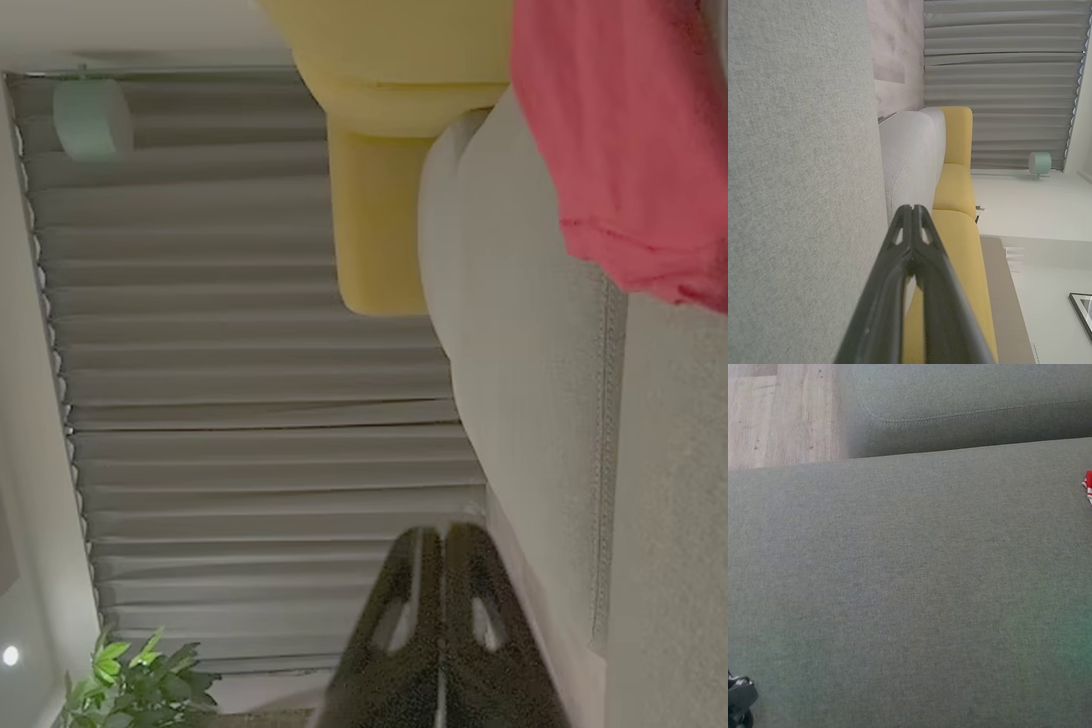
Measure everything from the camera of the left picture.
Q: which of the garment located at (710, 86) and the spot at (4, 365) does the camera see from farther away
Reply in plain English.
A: The spot at (4, 365) is farther.
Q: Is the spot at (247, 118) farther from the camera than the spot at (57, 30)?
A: Yes
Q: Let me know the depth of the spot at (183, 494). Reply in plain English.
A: That's 4.02 m.
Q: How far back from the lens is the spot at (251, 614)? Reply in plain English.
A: 4.15 m from the camera.
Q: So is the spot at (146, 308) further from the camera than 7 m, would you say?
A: No
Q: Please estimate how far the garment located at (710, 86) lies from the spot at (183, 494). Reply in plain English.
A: It comes to 4.03 m.
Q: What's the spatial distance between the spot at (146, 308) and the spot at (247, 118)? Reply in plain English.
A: Around 0.95 m, point to point.
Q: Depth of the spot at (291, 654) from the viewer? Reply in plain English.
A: About 4.20 m.
